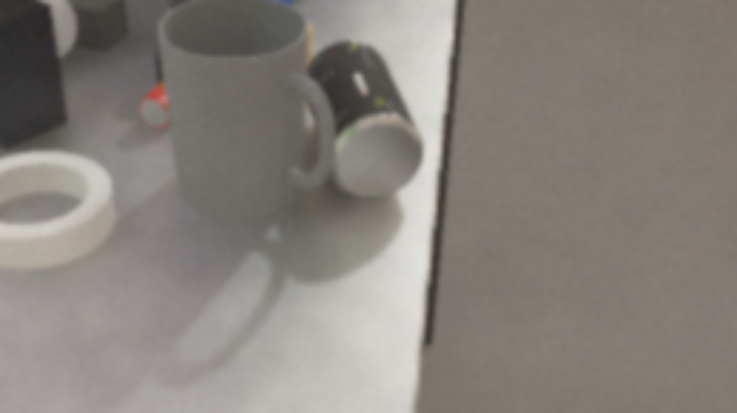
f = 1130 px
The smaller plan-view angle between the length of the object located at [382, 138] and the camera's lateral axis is 78°.
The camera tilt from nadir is 56°.
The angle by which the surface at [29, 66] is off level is 90°.
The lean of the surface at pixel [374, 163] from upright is 0°.
